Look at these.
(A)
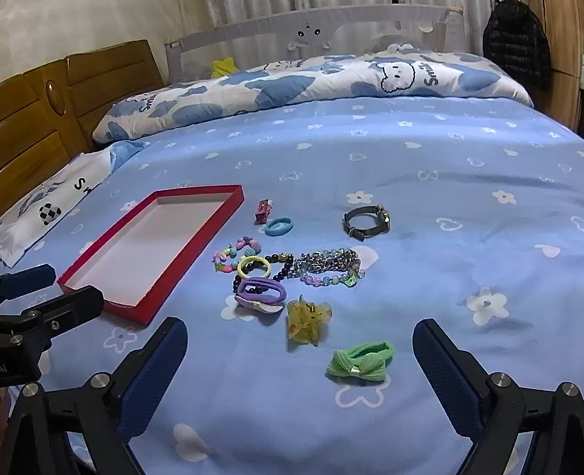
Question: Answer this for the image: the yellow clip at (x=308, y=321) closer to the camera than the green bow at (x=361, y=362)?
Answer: Nope

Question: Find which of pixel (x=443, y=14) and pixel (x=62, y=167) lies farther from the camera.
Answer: Pixel (x=443, y=14)

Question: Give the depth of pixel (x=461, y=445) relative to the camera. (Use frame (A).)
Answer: 13.2 centimetres

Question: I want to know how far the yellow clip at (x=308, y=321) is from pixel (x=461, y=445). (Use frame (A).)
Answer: 16.3 centimetres

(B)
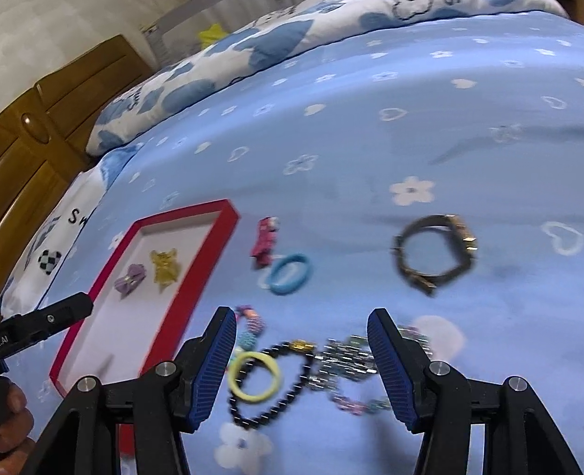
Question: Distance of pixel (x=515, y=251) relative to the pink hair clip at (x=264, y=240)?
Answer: 21.7 centimetres

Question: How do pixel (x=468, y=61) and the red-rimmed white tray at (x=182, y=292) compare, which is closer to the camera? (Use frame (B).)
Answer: The red-rimmed white tray at (x=182, y=292)

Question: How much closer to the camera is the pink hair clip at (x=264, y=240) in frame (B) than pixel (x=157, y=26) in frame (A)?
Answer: 121.3 centimetres

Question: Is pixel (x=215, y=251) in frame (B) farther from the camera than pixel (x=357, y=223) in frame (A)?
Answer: Nope

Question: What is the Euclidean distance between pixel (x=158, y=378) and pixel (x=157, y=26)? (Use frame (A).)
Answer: 231.4 centimetres

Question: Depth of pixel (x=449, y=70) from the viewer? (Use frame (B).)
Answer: 35.5 centimetres

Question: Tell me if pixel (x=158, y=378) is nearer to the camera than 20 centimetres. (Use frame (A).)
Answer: Yep

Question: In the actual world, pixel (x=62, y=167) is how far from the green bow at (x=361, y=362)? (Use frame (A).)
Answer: 132.2 centimetres

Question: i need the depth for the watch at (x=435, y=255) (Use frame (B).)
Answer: 18.8 centimetres

